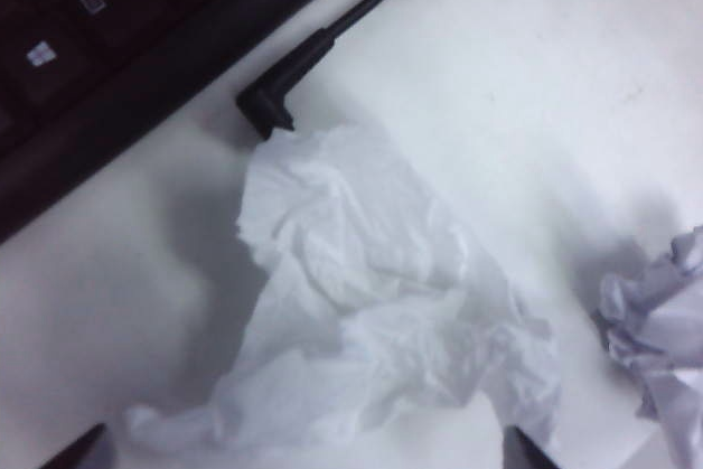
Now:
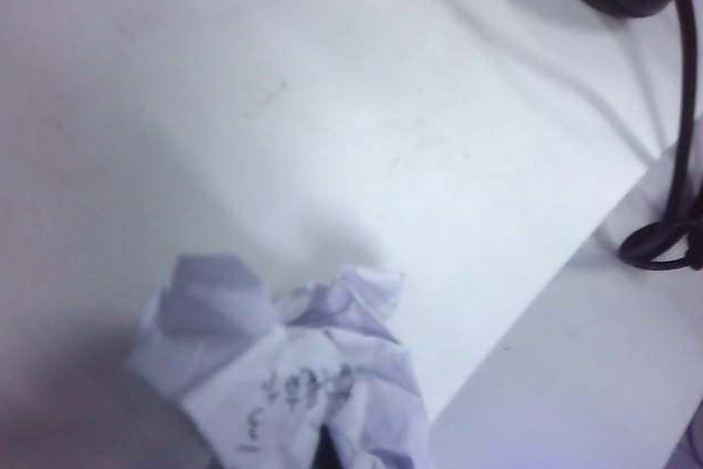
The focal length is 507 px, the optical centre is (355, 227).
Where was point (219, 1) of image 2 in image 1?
[605, 25]
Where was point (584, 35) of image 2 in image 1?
out of view
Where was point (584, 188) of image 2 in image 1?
out of view
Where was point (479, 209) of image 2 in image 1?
out of view
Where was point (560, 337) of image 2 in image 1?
out of view
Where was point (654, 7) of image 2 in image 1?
out of view
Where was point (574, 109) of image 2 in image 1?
out of view
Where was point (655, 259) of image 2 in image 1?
out of view
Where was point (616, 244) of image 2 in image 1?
out of view
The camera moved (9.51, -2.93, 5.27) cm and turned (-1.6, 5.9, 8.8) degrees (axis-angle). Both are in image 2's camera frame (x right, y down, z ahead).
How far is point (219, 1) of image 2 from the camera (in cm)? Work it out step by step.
Same point in image 1: (605, 25)
Lens distortion: small
With the camera's turn undone = (605, 25) rotated by (1.6, -5.9, -8.8) degrees = (513, -14)
Disparity in x = 513 - 219 = 294 px
Pixels from centre = 513 - 355 = 158 px
Depth = (focal length × move right - pixels from centre × move ahead) / disparity = (507 × 9.51 - 158 × 5.27) / 294 = (4821.57 - 832.66) / 294 = 3988.91 / 294 = 13.6 cm
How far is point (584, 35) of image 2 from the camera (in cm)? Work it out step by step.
Same point in image 1: out of view, so can't triangulate
Depth by eye ≈ 17.2 cm
